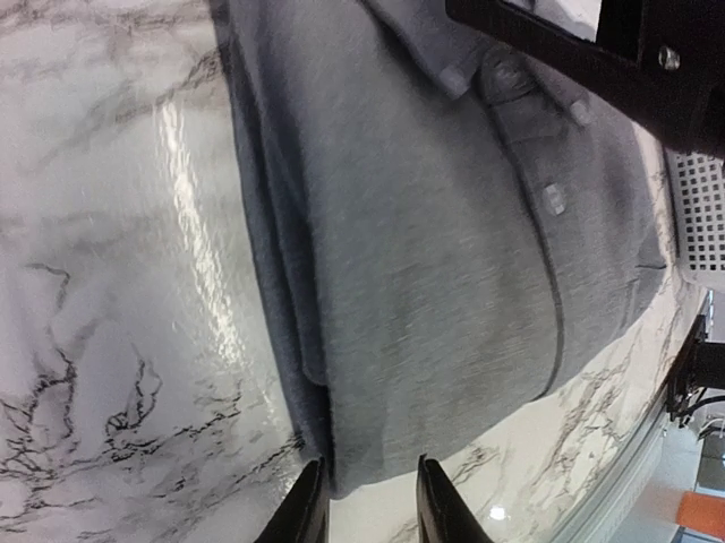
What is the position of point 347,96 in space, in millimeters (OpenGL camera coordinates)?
(-7, 60, -117)

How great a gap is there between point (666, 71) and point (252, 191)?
12.8cm

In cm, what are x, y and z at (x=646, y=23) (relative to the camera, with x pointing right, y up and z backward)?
(7.0, 6.5, -6.4)

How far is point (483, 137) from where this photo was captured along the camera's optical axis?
0.151 meters

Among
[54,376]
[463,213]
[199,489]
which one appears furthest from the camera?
[463,213]

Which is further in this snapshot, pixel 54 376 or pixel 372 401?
pixel 372 401

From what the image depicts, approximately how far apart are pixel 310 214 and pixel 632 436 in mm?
352

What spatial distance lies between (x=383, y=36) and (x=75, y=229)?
12.5 cm

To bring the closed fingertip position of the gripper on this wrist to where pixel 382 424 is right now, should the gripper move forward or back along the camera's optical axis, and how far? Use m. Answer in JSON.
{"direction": "forward", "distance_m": 0.042}

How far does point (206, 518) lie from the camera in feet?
0.351

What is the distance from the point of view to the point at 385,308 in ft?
0.425

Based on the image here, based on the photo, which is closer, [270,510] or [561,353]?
[270,510]

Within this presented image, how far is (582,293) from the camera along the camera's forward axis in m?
0.180

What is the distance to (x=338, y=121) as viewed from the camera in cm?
11.6

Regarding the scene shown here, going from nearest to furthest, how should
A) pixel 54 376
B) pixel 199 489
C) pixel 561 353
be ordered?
pixel 54 376 < pixel 199 489 < pixel 561 353

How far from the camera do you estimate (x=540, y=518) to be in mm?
203

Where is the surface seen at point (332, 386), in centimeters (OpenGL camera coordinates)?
(-1.2, -3.6, -12.4)

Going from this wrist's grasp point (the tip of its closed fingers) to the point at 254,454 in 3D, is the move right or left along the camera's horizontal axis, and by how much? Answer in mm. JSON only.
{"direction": "left", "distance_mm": 40}

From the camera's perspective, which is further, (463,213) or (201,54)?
(463,213)

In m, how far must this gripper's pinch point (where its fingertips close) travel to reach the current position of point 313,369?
0.045

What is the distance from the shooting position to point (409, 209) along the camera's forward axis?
5.18 inches

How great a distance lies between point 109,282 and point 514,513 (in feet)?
0.767

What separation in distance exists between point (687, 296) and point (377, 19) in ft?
1.601

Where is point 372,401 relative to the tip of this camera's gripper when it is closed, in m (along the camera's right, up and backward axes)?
(0.000, 0.010, -0.038)

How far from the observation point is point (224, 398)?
11.4 cm

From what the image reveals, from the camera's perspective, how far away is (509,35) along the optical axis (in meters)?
0.094

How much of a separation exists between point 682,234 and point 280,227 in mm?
436
